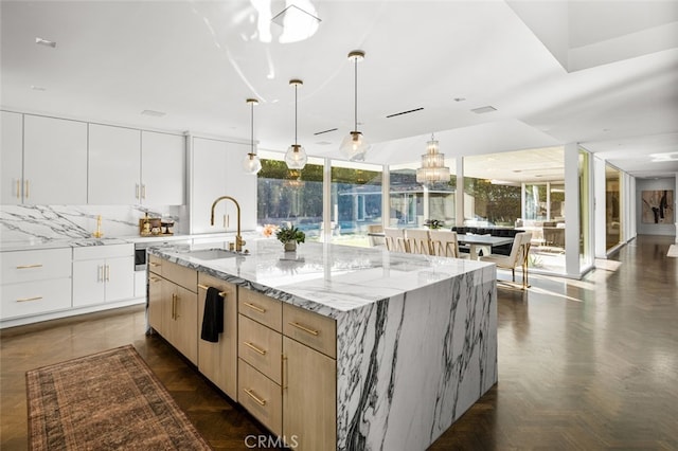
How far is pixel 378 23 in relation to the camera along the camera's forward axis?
7.79 feet

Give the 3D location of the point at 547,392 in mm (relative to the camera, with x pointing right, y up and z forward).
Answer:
(1471, -1179, 2578)

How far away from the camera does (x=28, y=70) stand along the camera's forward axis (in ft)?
10.2

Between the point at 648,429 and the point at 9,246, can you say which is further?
the point at 9,246

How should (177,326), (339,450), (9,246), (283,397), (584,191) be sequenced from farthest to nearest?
(584,191)
(9,246)
(177,326)
(283,397)
(339,450)

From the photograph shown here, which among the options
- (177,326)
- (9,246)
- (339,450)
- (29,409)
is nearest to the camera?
(339,450)

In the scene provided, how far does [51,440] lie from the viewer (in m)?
2.06

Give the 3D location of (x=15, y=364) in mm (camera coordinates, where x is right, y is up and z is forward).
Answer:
(-2735, -1177, 3084)

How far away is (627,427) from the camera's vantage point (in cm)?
217

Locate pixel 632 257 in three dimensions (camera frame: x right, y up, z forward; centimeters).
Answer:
(724, -80, 898)

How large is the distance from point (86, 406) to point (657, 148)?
396 inches

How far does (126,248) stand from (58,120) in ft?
5.73

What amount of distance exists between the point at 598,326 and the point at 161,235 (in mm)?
5663

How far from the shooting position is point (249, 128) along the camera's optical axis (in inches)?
211

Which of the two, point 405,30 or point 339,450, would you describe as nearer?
point 339,450

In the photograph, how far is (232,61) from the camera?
2.97 meters

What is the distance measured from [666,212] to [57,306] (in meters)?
19.7

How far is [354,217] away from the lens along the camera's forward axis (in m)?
8.76

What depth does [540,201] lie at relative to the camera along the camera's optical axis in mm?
7121

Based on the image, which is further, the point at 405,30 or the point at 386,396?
the point at 405,30

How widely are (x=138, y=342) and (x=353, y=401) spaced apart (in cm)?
287

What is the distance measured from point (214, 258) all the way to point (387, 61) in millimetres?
2190

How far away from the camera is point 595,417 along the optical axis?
2.26m
